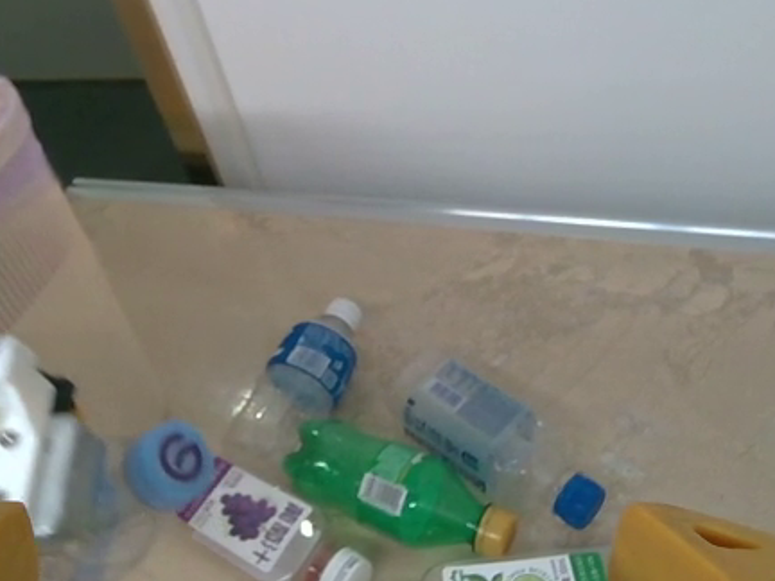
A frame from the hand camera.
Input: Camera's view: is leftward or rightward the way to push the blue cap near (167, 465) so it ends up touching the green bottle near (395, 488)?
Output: rightward
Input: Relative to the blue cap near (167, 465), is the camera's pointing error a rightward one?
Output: yes
